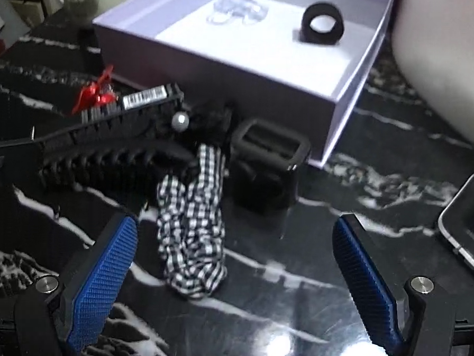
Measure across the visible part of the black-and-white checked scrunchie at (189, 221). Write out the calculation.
True size ≈ 3.6 cm
Opposite edges: (157, 222), (222, 221)
Apparent size = √((222 − 157)² + (222 − 221)²) = 65 px
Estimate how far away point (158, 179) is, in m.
0.189
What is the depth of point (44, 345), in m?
0.050
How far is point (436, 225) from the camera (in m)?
0.181
